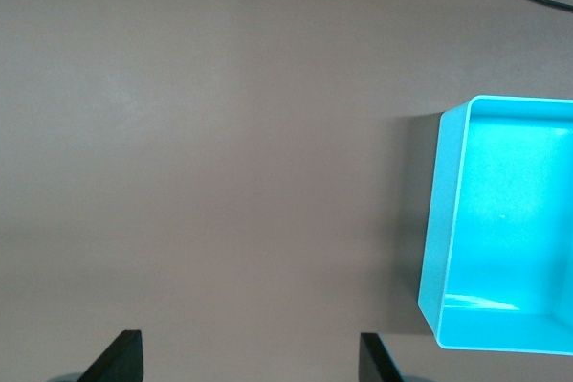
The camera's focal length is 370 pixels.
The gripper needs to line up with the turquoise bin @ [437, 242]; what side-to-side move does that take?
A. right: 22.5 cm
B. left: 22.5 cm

A

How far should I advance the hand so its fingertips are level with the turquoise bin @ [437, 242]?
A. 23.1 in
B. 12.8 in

B

